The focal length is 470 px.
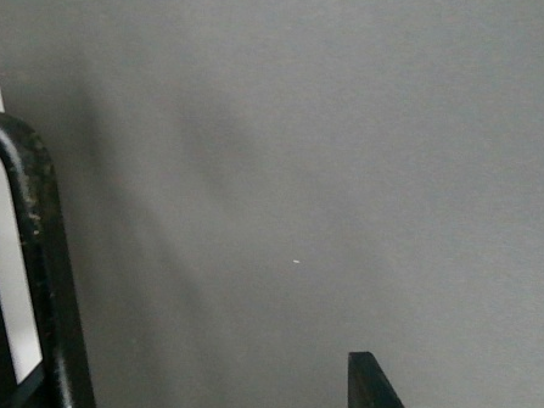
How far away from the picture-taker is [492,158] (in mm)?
257

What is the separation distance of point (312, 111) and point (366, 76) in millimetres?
34

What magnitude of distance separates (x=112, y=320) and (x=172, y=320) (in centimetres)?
3.9

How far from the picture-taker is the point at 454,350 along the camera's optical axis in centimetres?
27.7

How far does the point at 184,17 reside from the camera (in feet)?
0.846

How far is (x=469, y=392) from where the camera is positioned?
0.919 ft

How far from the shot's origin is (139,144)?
0.272m

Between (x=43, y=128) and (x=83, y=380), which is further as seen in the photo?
(x=43, y=128)

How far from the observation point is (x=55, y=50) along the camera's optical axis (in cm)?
26.7

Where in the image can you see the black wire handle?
(44, 274)

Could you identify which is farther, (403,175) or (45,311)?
(403,175)

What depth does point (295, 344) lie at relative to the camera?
285mm

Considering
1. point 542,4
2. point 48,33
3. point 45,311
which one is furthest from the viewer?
point 48,33

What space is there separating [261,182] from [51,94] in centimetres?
13.5

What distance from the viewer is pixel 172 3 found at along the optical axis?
257 millimetres

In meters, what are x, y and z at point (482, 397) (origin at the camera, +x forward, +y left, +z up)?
(0.280, -0.122, -0.113)

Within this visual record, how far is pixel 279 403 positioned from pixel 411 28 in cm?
23.0

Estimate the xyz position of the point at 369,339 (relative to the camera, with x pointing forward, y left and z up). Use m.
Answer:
(0.280, -0.057, -0.079)
